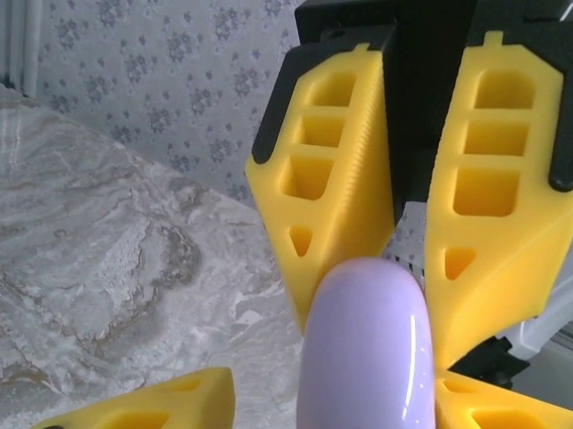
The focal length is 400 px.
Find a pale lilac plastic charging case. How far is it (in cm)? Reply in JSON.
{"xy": [365, 403], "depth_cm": 5.6}
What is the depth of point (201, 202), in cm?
61.2
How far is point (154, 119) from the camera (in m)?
0.690
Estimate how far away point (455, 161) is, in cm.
7.5
